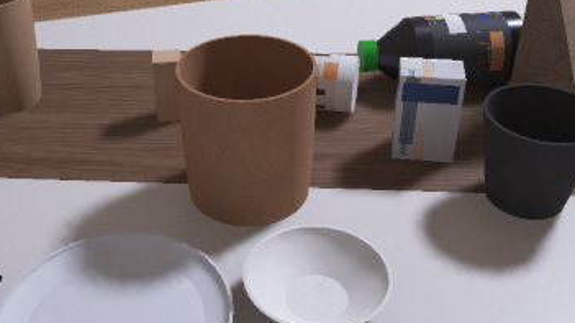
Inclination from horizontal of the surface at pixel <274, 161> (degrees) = 89
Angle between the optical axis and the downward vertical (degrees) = 54
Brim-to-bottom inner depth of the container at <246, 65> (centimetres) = 10
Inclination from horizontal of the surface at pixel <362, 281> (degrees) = 38
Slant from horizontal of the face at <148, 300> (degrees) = 0
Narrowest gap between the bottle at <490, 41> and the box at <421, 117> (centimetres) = 6
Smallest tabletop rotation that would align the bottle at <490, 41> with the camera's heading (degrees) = 81
